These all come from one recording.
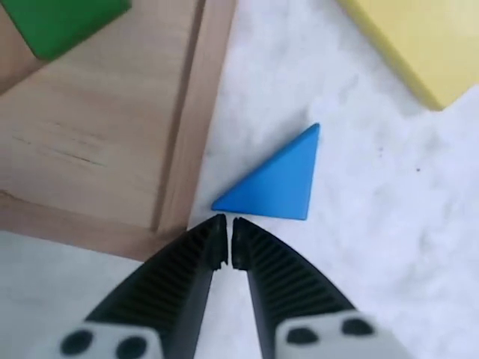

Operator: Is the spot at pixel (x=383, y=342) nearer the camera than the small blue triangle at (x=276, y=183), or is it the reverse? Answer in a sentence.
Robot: I'd say the spot at pixel (x=383, y=342).
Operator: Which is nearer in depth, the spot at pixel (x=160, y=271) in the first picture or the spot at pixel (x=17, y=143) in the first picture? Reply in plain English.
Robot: Going with the spot at pixel (x=160, y=271) in the first picture.
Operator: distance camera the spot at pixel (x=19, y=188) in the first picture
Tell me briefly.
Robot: Around 13.4 centimeters.
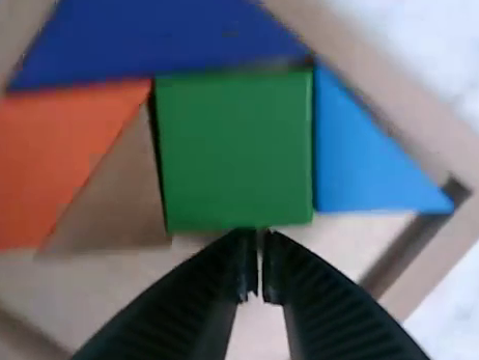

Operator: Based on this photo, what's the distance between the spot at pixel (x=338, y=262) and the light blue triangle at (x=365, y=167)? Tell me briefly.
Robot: Just about 3.0 centimeters.
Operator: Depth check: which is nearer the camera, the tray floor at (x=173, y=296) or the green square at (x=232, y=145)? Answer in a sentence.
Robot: The tray floor is the nearer one.
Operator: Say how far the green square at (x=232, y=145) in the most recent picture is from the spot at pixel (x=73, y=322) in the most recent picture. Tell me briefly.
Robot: Straight line: 6.9 centimeters.
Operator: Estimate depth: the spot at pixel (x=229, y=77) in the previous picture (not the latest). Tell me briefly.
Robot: Roughly 12.9 centimeters.
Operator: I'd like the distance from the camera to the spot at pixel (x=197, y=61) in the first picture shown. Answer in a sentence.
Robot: The depth is 12.5 centimeters.
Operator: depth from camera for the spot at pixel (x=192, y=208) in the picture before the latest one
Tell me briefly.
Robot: About 13.7 centimeters from the camera.
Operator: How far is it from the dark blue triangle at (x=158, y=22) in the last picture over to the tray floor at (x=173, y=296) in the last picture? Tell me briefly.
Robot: Around 6.9 centimeters, point to point.
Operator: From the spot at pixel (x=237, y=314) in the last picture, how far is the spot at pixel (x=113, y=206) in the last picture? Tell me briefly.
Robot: 4.8 centimeters
